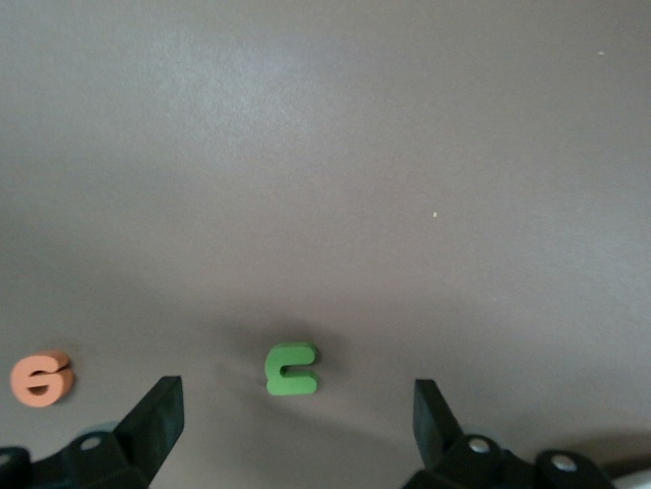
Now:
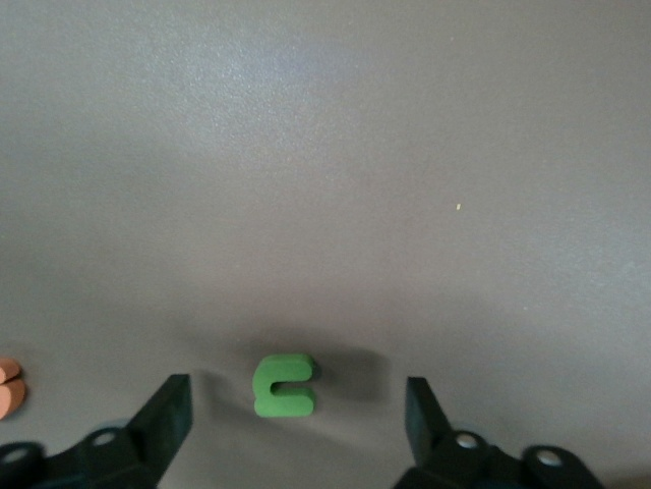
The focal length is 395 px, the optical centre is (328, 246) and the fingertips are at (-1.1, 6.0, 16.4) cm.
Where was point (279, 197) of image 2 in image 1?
[283, 210]
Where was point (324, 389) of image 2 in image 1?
[325, 371]
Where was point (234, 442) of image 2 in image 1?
[251, 416]
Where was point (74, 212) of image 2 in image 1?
[110, 226]
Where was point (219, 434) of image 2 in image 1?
[237, 410]
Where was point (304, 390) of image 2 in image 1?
[308, 372]
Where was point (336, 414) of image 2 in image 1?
[336, 392]
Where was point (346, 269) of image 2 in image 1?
[341, 270]
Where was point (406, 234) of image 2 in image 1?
[391, 239]
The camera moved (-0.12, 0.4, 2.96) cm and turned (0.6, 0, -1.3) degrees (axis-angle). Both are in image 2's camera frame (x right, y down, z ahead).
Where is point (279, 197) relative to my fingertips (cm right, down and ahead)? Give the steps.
Match in image 1: (283, 210)
Lens distortion: small
With the camera's turn undone = (283, 210) rotated by (-0.6, 0, 1.3) degrees = (284, 213)
Parallax in y = 213 - 197 = 16 px
Pixels from centre = 213 - 246 = -33 px
Depth = (focal length * move down - pixels from centre * move ahead) / parallax = (395 * 0.4 - (-33) * 2.96) / 16 = (158 - (-97.68)) / 16 = 255.68 / 16 = 16.0 cm
Right of the camera = (x - centre x) * depth / focal length = (279 - 328) * 16.0 / 395 = -2.0 cm
Down from the camera = (y - centre y) * depth / focal length = (197 - 246) * 16.0 / 395 = -2.0 cm
Offset = (right, down, depth) - fingertips = (-2.0, -2.0, 16.0) - (-1.1, 6.0, 16.4) = (-0.9, -8.0, -0.4) cm
Between the fingers? no
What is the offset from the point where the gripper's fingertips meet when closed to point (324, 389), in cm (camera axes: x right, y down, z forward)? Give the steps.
Match in image 1: (325, 371)
Lens distortion: small
With the camera's turn undone = (325, 371) rotated by (-0.6, 0, 1.3) degrees = (322, 375)
Parallax in y = 375 - 389 = -14 px
Pixels from centre = 375 - 246 = 129 px
Depth = (focal length * move down - pixels from centre * move ahead) / parallax = (395 * 0.4 - 129 * 2.96) / (-14) = (158 - 381.84) / (-14) = -223.84 / (-14) = 16.0 cm
Right of the camera = (x - centre x) * depth / focal length = (324 - 328) * 16.0 / 395 = -0.2 cm
Down from the camera = (y - centre y) * depth / focal length = (389 - 246) * 16.0 / 395 = 5.8 cm
Offset = (right, down, depth) - fingertips = (-0.2, 5.8, 16.0) - (-1.1, 6.0, 16.4) = (0.9, -0.2, -0.4) cm
Between the fingers? yes
